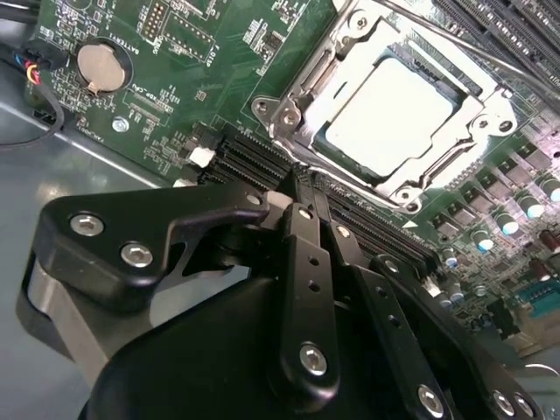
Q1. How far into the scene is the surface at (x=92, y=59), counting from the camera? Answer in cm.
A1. 14.3 cm

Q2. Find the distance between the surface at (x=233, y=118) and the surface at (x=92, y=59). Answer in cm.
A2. 6.3 cm

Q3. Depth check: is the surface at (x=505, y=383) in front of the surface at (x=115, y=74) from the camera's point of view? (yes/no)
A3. yes

